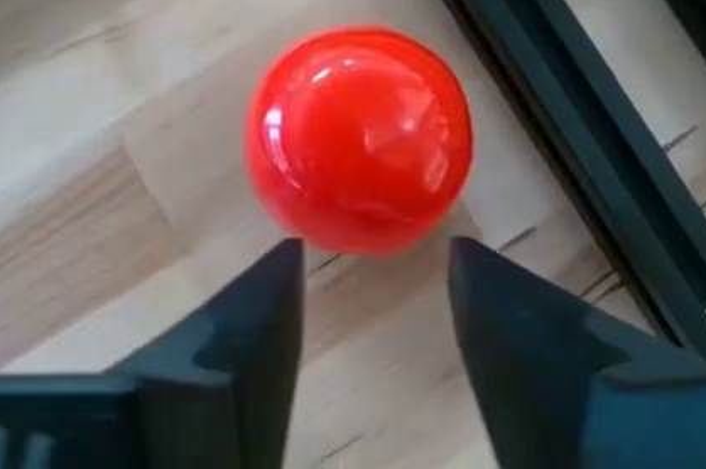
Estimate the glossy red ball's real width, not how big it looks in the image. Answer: approximately 2.1 in
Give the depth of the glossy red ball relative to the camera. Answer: approximately 4.7 in
